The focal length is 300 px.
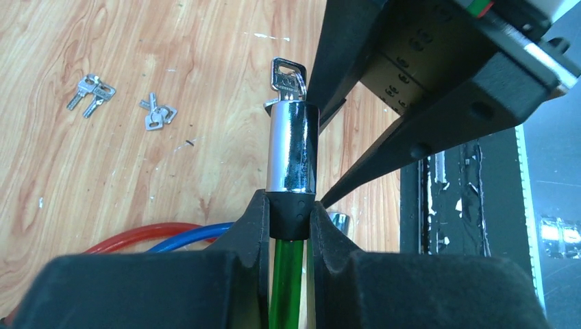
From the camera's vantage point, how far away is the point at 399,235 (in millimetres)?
311

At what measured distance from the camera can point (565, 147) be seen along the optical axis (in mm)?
369

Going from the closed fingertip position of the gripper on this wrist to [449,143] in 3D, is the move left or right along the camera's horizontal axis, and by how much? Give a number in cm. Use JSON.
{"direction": "right", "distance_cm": 6.0}

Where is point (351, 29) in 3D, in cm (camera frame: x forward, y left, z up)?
(10.5, -2.0, 5.0)

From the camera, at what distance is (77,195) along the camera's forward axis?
27.8 cm

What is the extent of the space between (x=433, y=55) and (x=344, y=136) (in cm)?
22.4

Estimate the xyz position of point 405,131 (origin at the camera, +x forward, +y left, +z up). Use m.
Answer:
(0.124, -0.046, 0.015)

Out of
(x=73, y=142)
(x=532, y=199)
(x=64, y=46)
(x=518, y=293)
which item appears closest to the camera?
(x=518, y=293)

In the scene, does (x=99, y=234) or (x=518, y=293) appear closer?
(x=518, y=293)

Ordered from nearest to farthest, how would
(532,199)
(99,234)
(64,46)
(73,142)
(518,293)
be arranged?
(518,293), (99,234), (73,142), (64,46), (532,199)

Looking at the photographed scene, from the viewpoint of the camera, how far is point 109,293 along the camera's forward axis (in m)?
0.03

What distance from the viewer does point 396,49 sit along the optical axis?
0.12 metres

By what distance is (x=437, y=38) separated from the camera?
0.334 feet

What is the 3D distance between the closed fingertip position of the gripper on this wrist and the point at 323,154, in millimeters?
180

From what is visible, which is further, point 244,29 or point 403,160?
point 244,29

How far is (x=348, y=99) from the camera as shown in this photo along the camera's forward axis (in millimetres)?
348

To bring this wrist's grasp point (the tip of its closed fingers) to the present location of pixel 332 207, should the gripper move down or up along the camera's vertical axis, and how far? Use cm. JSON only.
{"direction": "down", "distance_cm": 2.3}

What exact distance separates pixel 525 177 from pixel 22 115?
0.55m

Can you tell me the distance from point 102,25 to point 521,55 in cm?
39.9

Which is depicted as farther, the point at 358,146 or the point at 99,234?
the point at 358,146

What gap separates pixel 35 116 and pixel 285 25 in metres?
0.29

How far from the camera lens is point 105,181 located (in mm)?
285

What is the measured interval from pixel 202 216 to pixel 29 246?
15.1 centimetres

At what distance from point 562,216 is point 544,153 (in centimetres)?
7.7

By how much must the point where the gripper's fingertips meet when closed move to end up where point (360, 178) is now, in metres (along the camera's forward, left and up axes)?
(0.000, -0.034, 0.013)

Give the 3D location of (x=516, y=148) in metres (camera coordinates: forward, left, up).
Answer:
(0.358, -0.270, 0.023)

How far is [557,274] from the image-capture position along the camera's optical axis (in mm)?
318
